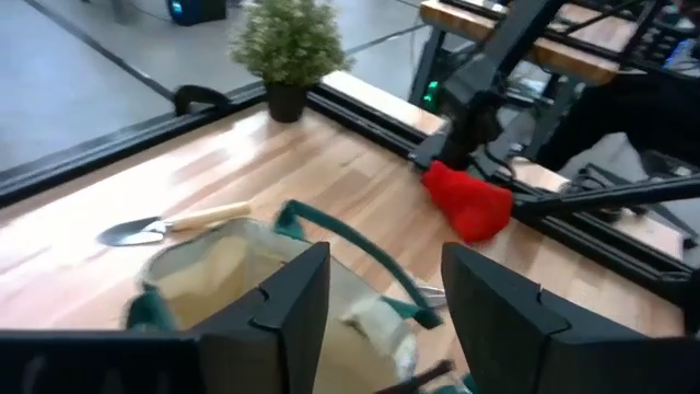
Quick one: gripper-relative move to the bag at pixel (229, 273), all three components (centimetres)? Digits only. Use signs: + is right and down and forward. (-11.6, +10.7, +16.7)
